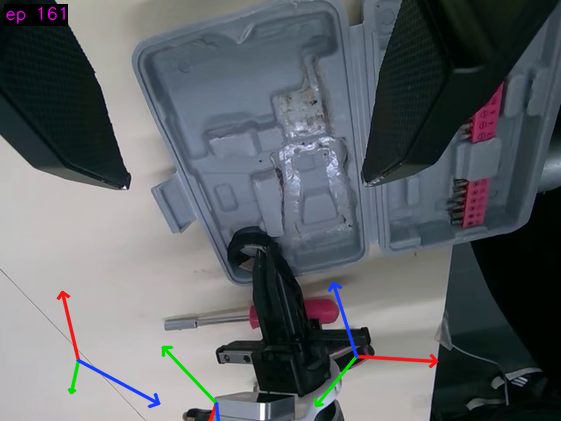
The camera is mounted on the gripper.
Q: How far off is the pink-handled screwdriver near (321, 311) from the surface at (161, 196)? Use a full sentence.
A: The distance separating the surface at (161, 196) and the pink-handled screwdriver near (321, 311) is roughly 19.0 centimeters.
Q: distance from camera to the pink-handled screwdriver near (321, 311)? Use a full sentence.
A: From the viewpoint of this photo, the pink-handled screwdriver near (321, 311) is 33.4 centimeters away.
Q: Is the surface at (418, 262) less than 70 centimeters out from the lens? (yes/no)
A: yes
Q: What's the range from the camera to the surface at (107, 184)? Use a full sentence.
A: The range from the camera to the surface at (107, 184) is 9.0 centimeters.
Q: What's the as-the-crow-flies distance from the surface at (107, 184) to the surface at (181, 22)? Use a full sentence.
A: In the real scene, the surface at (107, 184) and the surface at (181, 22) are separated by 14.5 centimeters, point to point.
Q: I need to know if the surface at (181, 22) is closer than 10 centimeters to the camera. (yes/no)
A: no
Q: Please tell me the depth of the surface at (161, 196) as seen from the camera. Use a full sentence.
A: The estimated depth of the surface at (161, 196) from the camera is 23.2 centimeters.
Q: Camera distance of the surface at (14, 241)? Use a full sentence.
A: Measured from the camera, the surface at (14, 241) is 29.0 centimeters away.
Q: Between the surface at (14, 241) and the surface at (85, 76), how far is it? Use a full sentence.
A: A string stretched from the surface at (85, 76) to the surface at (14, 241) would measure 28.2 centimeters.
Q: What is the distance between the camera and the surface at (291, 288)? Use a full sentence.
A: The surface at (291, 288) lies at roughly 25.7 centimeters from the camera.
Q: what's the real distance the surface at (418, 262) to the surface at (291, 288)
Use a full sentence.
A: As the crow flies, the surface at (418, 262) to the surface at (291, 288) is 14.0 centimeters.
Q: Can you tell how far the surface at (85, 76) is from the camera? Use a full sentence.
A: The surface at (85, 76) sits 8.0 centimeters from the camera.
